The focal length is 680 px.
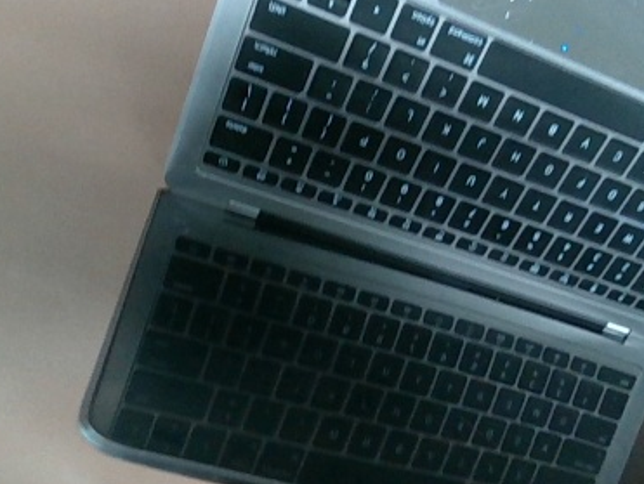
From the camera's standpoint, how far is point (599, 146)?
0.320 metres

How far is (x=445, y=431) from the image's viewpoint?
244 mm

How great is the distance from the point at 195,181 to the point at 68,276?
0.087 m

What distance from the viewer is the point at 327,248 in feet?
1.097

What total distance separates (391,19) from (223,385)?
0.167m

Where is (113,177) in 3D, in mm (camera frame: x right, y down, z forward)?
(-98, -30, 315)

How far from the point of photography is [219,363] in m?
0.221

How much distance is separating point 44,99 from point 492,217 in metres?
0.216

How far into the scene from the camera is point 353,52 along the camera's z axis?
0.944 ft

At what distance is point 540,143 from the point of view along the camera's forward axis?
1.037 ft

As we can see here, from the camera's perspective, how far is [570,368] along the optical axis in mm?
332

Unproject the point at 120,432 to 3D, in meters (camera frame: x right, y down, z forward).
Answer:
(-0.053, 0.050, 0.175)

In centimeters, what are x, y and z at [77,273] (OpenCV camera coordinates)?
(-12.4, 1.6, 33.8)

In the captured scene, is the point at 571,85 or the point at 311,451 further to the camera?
the point at 571,85

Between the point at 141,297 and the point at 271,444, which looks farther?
the point at 141,297

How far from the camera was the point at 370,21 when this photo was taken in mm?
282

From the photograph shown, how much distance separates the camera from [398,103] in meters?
0.301

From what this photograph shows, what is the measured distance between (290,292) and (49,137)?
0.131 metres

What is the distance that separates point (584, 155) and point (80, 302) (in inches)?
10.30

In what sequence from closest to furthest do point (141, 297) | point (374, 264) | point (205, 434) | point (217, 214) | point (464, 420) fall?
point (205, 434)
point (141, 297)
point (464, 420)
point (217, 214)
point (374, 264)

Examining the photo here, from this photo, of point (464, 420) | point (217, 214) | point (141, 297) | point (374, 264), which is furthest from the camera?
point (374, 264)
